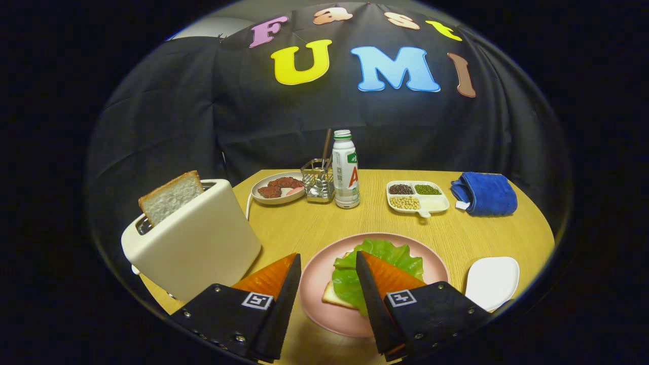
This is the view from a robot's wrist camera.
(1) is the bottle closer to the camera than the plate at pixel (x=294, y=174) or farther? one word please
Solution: Closer
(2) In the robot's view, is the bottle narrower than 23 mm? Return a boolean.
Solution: False
